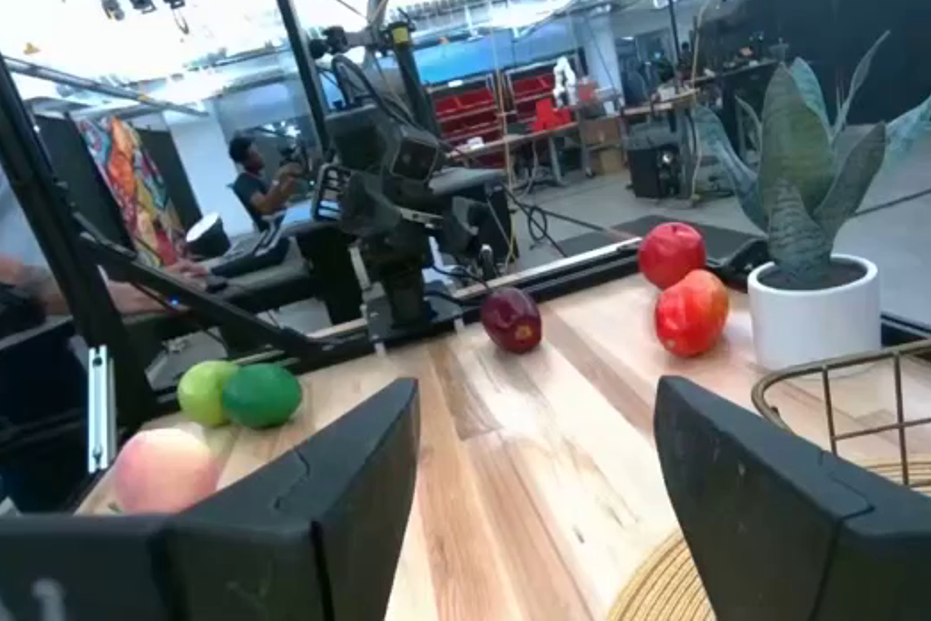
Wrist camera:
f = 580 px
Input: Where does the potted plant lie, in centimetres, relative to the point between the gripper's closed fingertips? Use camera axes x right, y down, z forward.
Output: (23.6, -2.8, 32.6)
